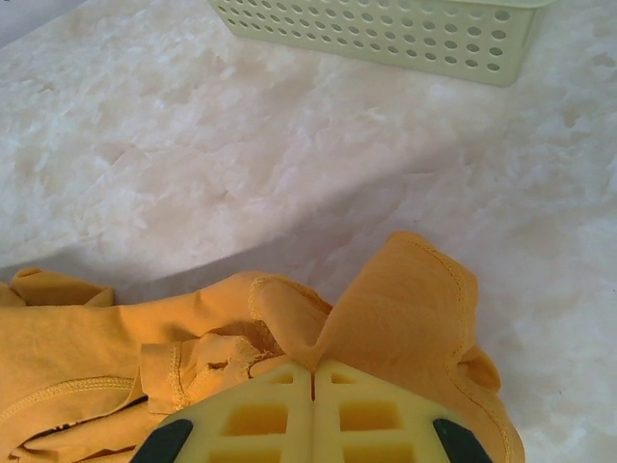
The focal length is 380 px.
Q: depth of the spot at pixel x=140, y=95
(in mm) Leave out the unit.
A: 399
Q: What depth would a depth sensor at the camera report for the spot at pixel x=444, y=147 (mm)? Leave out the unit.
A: 278
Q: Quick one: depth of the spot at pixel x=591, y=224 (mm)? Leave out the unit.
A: 234
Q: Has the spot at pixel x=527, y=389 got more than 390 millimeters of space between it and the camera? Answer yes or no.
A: no
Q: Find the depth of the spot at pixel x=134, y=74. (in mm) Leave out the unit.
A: 411
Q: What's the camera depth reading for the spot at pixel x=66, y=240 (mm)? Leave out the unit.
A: 374
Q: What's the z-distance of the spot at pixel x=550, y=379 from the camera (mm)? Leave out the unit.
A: 219
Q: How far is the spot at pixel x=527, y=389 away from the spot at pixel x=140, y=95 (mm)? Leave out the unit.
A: 429
